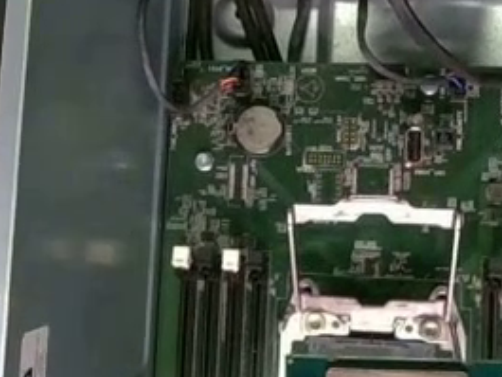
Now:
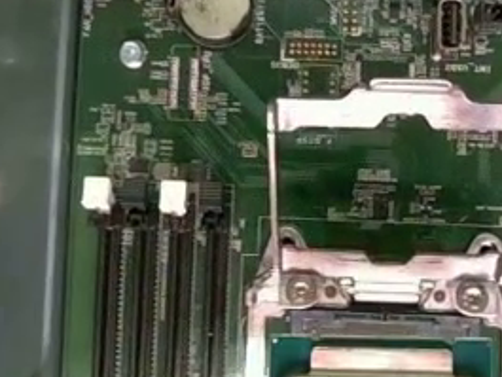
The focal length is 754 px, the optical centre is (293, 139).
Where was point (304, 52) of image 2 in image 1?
[318, 161]
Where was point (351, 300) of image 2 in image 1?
[349, 330]
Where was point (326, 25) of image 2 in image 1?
[333, 143]
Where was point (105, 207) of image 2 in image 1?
[185, 266]
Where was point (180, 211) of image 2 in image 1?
[235, 269]
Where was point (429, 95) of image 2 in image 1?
[387, 204]
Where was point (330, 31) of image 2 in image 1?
[336, 146]
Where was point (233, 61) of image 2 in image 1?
[271, 167]
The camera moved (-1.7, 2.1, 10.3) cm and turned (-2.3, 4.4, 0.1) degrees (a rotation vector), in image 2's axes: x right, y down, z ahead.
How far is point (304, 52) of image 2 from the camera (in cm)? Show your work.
Same point in image 1: (318, 161)
Lens distortion: small
Corrected for the turn = (318, 161) rotated by (2.3, -4.4, -0.1) degrees = (260, 131)
Disparity in y = 131 - 52 = 79 px
Pixels from centre = 131 - 139 = -8 px
Depth = (focal length * move down - pixels from centre * move ahead) / disparity = (754 * 2.1 - (-8) * 10.3) / 79 = (1583.4 - (-82.4)) / 79 = 1665.8 / 79 = 21.1 cm
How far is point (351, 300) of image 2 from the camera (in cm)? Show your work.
Same point in image 1: (349, 330)
Lens distortion: small
Corrected for the turn = (349, 330) rotated by (2.3, -4.4, -0.1) degrees = (291, 298)
Disparity in x = 291 - 351 = -60 px
Pixels from centre = 291 - 293 = -2 px
Depth = (focal length * move right - pixels from centre * move ahead) / disparity = (754 * (-1.7) - (-2) * 10.3) / (-60) = (-1281.8 - (-20.6)) / (-60) = -1261.2 / (-60) = 21.0 cm
